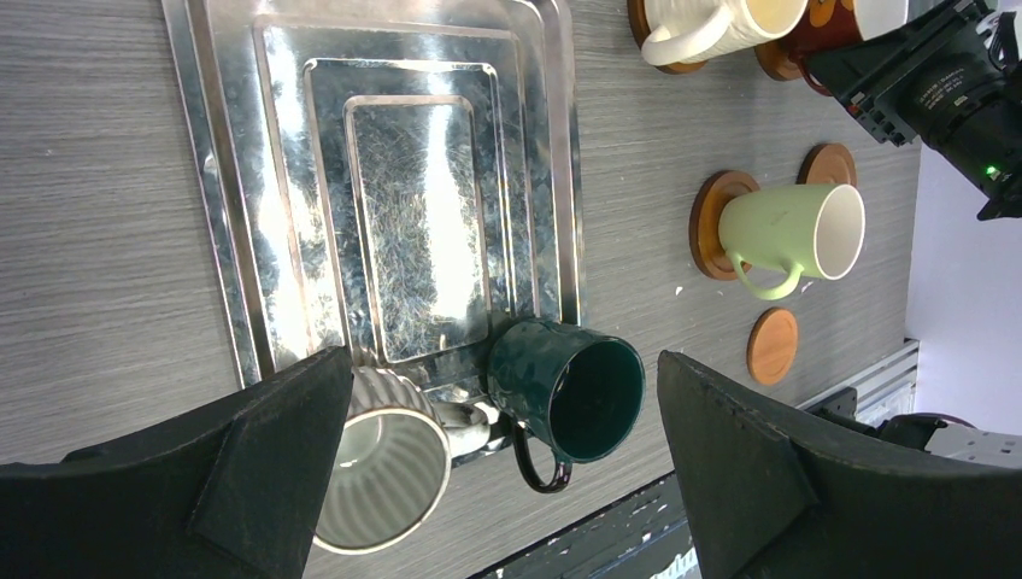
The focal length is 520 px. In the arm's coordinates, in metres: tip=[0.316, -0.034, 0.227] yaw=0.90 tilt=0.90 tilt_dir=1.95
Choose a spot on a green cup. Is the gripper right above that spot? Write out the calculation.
Green cup: at (598, 379)
Where the gripper would land: (328, 284)
Error right in the picture ≈ 0.189 m
Error up in the picture ≈ -0.080 m
Picture right, in the arm's axes = (cos(yaw), sin(yaw)) = (cos(0.90), sin(0.90)) = (0.622, 0.783)
Picture up, in the arm's axes = (-sin(yaw), cos(yaw)) = (-0.783, 0.622)
Move = error right × picture right + error up × picture up = 0.189 × (0.622, 0.783) + (-0.080) × (-0.783, 0.622) = (0.180, 0.098) m
New position = tip + move = (0.316, -0.034) + (0.180, 0.098) = (0.496, 0.064) m
Distance to move = √(0.180² + 0.098²) = 0.205 m
Lined up (within 0.02 m)? 0.205 ≥ 0.02, so no
